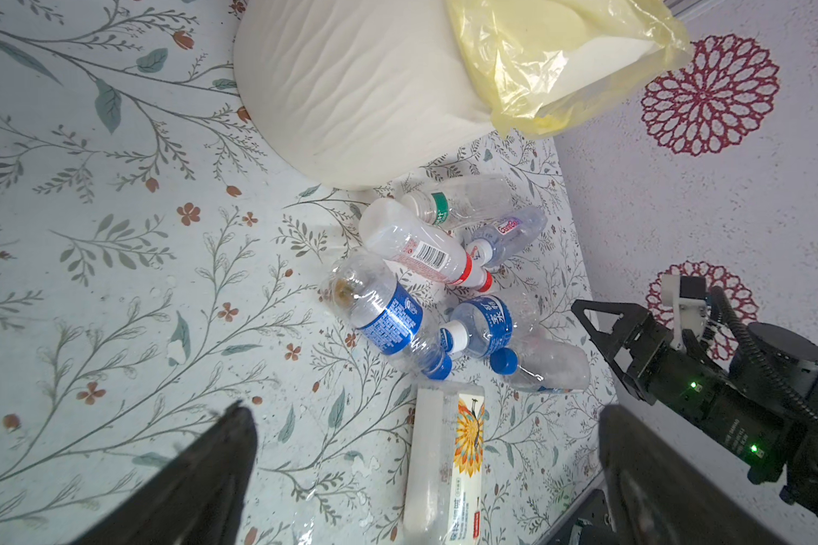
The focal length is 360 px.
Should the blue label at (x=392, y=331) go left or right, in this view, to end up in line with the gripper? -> right
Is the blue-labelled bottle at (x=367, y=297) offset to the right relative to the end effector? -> No.
